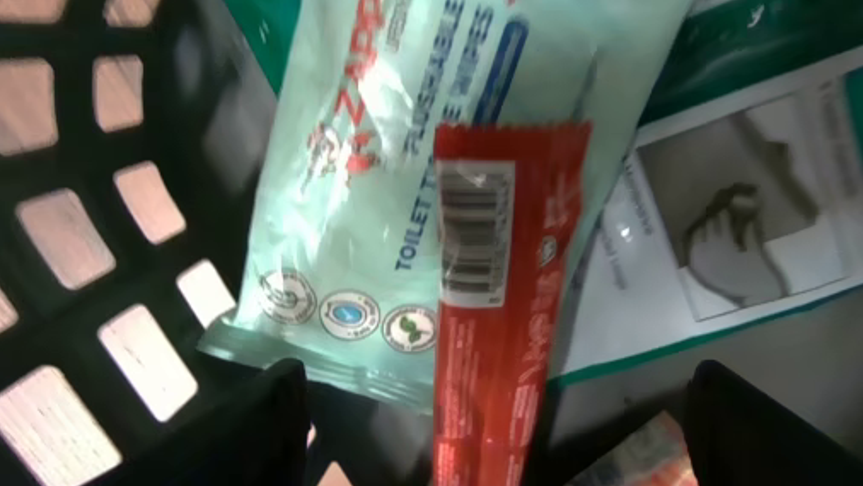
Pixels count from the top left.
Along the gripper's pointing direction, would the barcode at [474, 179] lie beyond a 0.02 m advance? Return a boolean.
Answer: True
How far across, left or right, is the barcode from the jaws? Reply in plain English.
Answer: Roughly 0.003 m left.
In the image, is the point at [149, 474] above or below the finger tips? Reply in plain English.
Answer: The point at [149, 474] appears below the finger tips in the image.
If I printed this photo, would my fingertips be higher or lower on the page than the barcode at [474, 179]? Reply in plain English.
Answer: In the photo, the fingertips appear lower than the barcode at [474, 179].
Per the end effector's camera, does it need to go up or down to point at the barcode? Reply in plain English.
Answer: Nudge it up.
